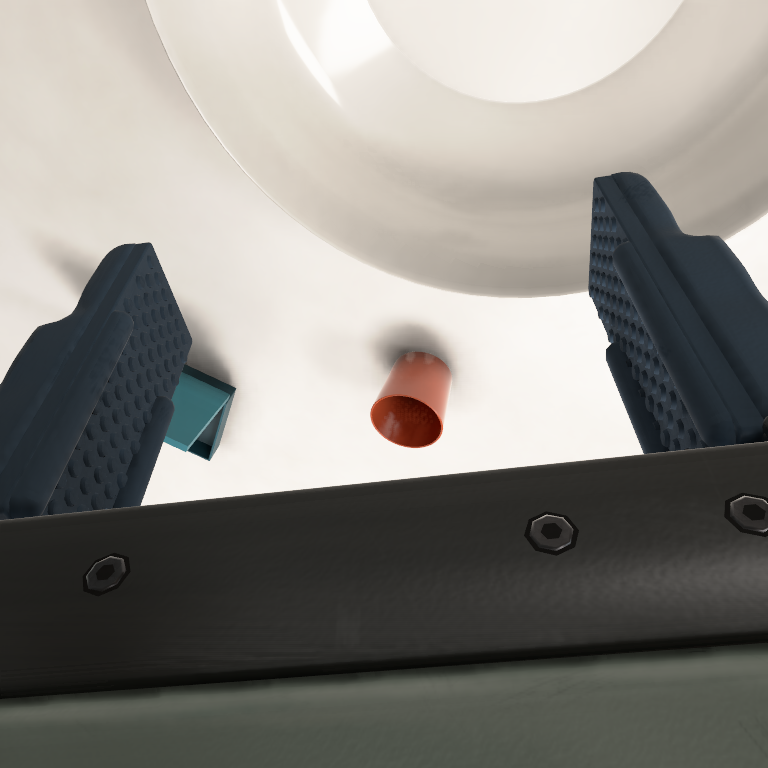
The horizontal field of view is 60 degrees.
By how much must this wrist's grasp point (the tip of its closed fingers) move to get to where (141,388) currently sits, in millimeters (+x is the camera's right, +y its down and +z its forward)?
(-47, 28, -17)

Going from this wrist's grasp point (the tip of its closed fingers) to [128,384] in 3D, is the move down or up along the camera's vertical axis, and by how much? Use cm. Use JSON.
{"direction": "down", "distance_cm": 2.7}

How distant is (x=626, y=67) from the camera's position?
0.471 m

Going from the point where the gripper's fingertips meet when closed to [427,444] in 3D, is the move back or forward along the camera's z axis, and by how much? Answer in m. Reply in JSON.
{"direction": "forward", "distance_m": 0.541}

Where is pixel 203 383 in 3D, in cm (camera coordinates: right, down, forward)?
(-21.7, -0.1, 80.5)

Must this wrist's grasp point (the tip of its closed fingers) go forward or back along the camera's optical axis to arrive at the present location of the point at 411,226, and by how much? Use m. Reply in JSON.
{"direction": "forward", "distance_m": 0.370}

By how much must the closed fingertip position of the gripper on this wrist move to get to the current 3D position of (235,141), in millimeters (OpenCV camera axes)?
(-103, -146, 324)

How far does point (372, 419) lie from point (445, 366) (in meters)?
0.096

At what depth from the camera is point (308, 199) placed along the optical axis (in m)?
0.502

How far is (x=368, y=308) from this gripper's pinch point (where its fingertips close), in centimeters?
54.1

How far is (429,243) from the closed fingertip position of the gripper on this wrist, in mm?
377

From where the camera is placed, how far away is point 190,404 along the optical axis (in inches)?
29.84

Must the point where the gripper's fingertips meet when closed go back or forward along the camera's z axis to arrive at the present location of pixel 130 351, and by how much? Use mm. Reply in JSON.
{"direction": "back", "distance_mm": 20}

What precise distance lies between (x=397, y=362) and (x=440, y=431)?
9.0 cm

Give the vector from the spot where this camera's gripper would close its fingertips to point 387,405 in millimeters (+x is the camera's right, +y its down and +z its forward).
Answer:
(6, 50, 568)

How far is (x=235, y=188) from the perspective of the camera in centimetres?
63.6

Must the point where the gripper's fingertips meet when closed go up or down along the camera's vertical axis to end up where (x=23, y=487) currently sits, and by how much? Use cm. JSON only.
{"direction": "down", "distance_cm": 4.1}

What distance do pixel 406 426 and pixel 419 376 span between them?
0.230ft

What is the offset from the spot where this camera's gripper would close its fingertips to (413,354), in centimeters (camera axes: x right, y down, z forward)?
(3.3, -0.4, 55.4)

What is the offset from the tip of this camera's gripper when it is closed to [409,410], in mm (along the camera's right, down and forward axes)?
(30, 56, 583)
